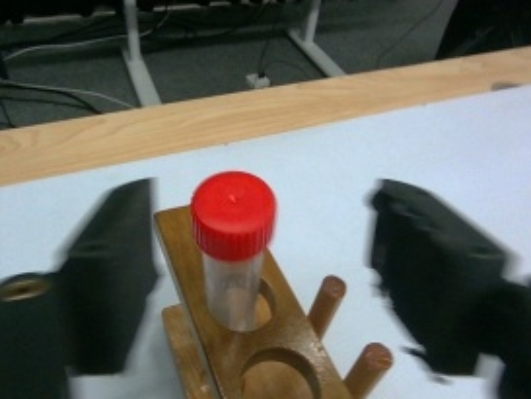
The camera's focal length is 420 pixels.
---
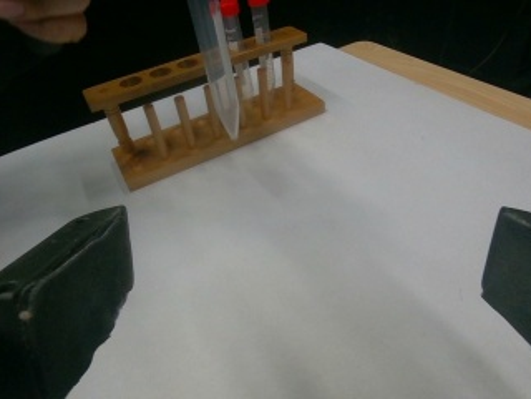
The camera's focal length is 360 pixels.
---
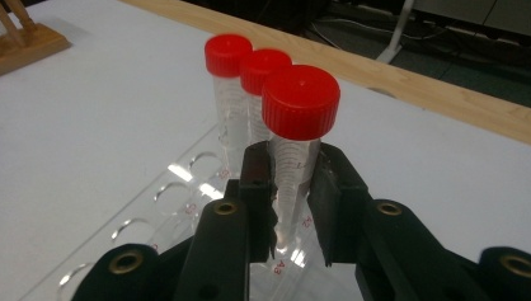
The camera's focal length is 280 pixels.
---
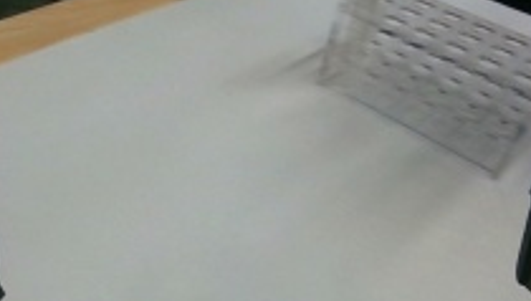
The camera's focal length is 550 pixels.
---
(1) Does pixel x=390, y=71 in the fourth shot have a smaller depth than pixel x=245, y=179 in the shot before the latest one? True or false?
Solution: false
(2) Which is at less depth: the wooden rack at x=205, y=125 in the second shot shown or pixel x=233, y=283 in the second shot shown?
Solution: pixel x=233, y=283 in the second shot shown
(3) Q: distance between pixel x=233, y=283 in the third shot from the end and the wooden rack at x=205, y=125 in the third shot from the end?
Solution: 20.6 cm
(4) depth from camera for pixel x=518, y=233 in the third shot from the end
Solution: 7.5 cm
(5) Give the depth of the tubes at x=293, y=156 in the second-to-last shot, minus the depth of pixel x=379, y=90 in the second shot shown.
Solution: -38.0 cm
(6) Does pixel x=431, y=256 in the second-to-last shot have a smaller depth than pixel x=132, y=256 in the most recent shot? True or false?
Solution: true
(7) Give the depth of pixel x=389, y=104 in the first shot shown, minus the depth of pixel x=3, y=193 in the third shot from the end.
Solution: 6.2 cm
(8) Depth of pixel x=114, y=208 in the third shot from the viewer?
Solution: 20.6 cm
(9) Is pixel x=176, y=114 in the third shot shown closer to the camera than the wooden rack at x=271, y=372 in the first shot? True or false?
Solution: false
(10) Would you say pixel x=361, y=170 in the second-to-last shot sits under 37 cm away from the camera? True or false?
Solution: true
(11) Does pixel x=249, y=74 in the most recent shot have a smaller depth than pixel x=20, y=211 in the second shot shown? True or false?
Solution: false
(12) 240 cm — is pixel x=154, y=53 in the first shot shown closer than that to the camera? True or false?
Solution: true
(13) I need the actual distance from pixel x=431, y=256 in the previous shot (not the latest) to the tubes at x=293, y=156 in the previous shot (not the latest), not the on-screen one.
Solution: 3.8 cm
